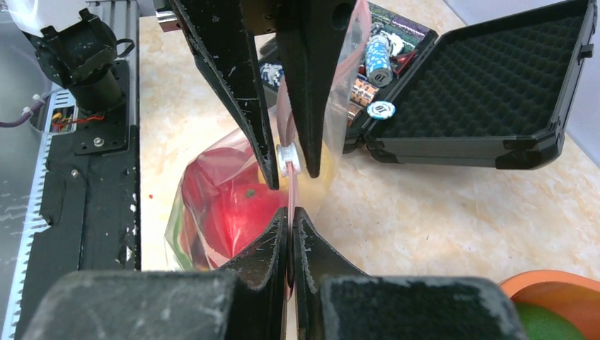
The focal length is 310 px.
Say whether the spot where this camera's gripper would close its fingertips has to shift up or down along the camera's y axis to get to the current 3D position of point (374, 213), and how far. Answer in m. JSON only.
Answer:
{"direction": "down", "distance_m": 0.037}

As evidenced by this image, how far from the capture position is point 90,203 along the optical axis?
0.397m

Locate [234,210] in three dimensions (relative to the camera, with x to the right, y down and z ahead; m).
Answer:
(-0.045, 0.026, 0.210)

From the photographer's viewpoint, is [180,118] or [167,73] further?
[167,73]

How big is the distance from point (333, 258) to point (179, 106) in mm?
484

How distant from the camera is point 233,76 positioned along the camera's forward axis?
109 millimetres

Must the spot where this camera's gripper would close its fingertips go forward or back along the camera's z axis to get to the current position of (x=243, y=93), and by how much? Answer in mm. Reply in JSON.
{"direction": "back", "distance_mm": 35}

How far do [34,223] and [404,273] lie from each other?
46.5 cm

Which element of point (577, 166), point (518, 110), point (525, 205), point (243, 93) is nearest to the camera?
point (243, 93)

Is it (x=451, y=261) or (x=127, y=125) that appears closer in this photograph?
(x=451, y=261)

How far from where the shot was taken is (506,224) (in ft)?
1.406

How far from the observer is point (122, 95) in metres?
0.485

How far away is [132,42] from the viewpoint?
0.509 meters

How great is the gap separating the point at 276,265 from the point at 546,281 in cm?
23.0

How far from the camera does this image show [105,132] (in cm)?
45.1

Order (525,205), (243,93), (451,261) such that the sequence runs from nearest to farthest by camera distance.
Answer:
1. (243,93)
2. (451,261)
3. (525,205)

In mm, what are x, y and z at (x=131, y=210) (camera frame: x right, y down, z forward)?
(-221, 50, 398)

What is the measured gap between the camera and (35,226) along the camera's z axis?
0.373 m

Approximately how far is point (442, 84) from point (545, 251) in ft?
0.903

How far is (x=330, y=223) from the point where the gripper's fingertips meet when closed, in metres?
0.269

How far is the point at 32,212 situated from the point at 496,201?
0.632 metres

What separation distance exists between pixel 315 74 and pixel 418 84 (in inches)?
17.09

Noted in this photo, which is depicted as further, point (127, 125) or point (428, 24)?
point (428, 24)

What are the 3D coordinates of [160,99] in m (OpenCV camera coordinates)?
(-0.233, -0.121, 0.509)

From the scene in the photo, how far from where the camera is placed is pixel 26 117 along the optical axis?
454 mm

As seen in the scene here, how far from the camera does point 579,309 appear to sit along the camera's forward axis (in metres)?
0.232

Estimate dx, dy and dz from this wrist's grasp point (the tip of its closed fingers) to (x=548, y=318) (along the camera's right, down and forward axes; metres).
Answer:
(0.185, 0.086, 0.071)
